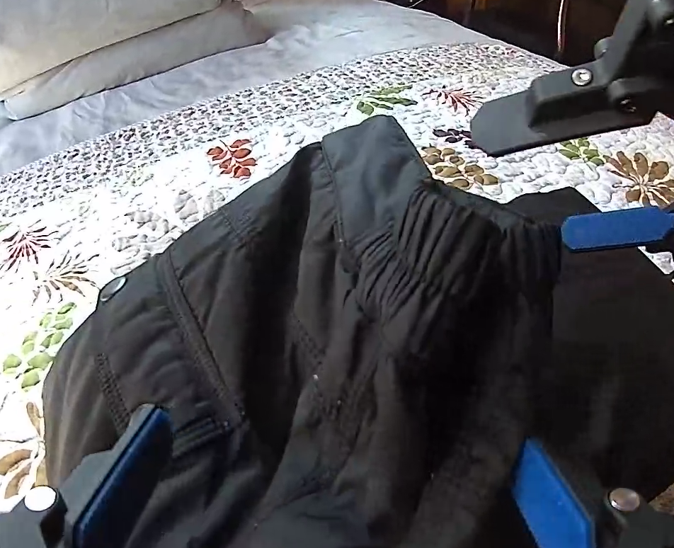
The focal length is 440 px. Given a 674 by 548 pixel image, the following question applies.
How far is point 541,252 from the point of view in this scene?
116mm

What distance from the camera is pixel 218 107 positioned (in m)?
0.640

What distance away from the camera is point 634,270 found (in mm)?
244

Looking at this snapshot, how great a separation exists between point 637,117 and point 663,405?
159mm

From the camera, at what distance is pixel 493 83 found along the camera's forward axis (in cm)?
61.7

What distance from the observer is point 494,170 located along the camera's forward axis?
1.399 feet

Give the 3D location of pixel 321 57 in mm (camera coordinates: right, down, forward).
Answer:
(-30, -419, 769)

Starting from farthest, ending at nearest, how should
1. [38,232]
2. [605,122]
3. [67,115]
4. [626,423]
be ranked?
[67,115] → [38,232] → [626,423] → [605,122]

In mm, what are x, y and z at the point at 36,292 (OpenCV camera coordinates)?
(-290, 14, 348)

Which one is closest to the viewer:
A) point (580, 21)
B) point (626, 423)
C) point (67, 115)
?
point (626, 423)

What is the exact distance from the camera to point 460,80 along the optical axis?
0.626 m

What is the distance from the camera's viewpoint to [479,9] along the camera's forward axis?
1.351m

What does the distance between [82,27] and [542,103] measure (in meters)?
0.906

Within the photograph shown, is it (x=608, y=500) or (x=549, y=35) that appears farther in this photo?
(x=549, y=35)

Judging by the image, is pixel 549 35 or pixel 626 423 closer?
pixel 626 423

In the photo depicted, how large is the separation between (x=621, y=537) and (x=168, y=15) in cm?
99.6

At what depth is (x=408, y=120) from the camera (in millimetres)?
522

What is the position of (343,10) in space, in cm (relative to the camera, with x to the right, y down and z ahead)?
(1.9, -76.4, 109.7)

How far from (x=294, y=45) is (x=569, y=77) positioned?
2.954ft

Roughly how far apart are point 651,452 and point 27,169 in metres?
0.808

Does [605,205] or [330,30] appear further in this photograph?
[330,30]

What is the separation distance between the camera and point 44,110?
74.9 centimetres

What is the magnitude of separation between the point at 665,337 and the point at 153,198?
0.494 m
